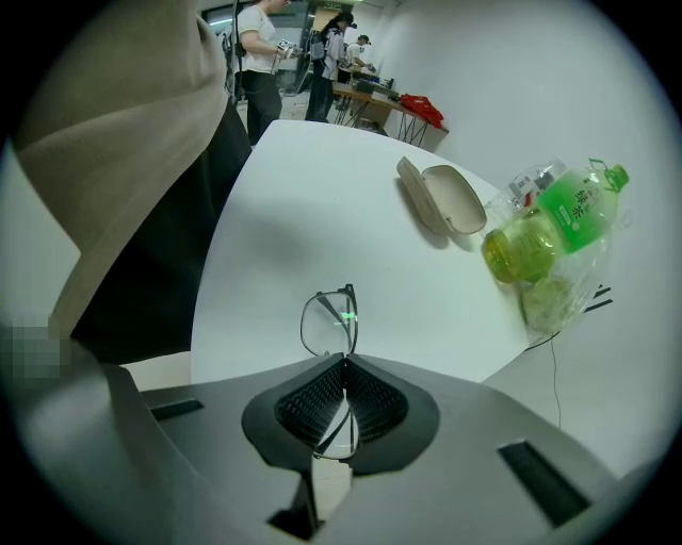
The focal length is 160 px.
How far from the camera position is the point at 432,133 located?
46.78 inches

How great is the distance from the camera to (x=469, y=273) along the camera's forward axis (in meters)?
0.230

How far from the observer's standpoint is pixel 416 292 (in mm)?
190

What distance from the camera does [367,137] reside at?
13.50 inches

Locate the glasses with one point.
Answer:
(328, 323)

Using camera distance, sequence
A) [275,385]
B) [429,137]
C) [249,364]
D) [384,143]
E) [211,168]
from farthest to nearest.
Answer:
1. [429,137]
2. [384,143]
3. [211,168]
4. [249,364]
5. [275,385]

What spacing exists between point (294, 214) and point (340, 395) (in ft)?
0.645

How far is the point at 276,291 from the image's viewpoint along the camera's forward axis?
153 millimetres

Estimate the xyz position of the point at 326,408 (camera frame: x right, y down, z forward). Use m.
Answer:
(-0.010, 0.080, 0.079)

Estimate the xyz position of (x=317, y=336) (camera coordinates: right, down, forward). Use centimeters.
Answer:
(-2.6, 6.1, 14.9)

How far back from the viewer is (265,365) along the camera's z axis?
0.126 m

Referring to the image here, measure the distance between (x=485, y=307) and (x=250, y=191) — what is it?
15.89 inches

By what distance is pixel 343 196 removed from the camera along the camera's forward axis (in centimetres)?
22.6

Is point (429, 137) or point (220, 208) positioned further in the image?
point (429, 137)

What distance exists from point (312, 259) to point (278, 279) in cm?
4.3

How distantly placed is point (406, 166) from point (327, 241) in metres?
0.192

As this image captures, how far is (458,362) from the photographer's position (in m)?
0.167

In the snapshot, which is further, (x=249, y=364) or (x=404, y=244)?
(x=404, y=244)
